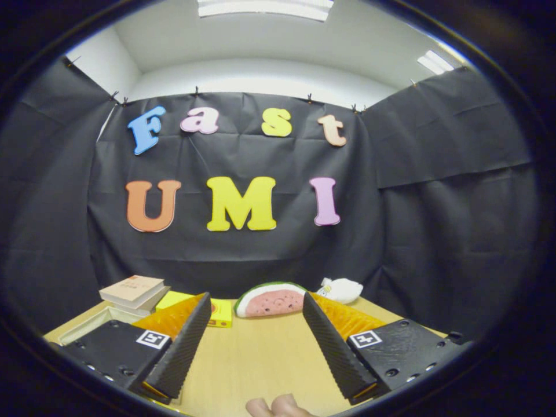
### If you stretched a string from the white soft toy @ x=342, y=289 straight to the watermelon slice toy @ x=270, y=300, how long would it be?
Around 11.7 inches

### Judging from the image, how far is the surface at x=293, y=128 from the yellow card @ x=220, y=311?
Around 46.9 inches

### Compared with the yellow card @ x=220, y=311, is the surface at x=328, y=262 closer to the camera? Answer yes or no.
No

### Is the white soft toy @ x=342, y=289 or is the surface at x=262, y=95 the farther one from the camera?
The surface at x=262, y=95

### Which is the far one, the surface at x=222, y=321 or the surface at x=384, y=170?
The surface at x=384, y=170

### Need depth of the watermelon slice toy @ x=270, y=300 from the camera.
Around 22.9 inches

### What depth does the camera see the surface at x=293, y=128 at?
Around 43.4 inches

